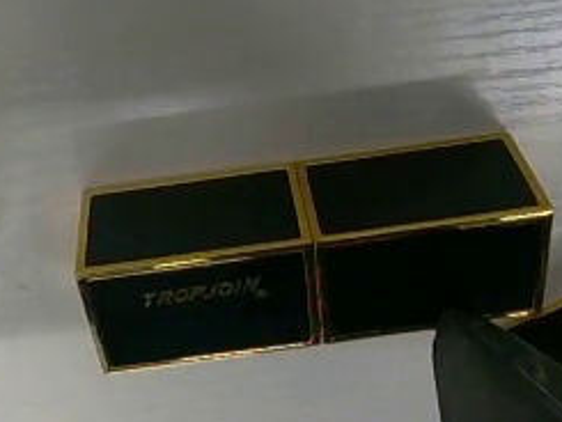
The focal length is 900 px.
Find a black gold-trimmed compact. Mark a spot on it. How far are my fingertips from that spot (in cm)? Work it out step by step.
Where the fingertips would meet: pixel (188, 325), depth ≈ 14.9 cm
Black gold-trimmed compact: pixel (191, 262), depth ≈ 13.8 cm
Ahead = object depth − fingertip depth = 13.8 − 14.9 = -1.1 cm
Right of the fingertips ≈ 0.1 cm
Down from the fingertips ≈ -1.1 cm
Straight-line distance = √(ahead² + right² + down²) = √((-1.1)² + 0.1² + (-1.1)²) = 1.6 cm
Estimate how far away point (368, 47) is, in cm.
14.1
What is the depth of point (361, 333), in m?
0.148
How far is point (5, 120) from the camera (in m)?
0.145
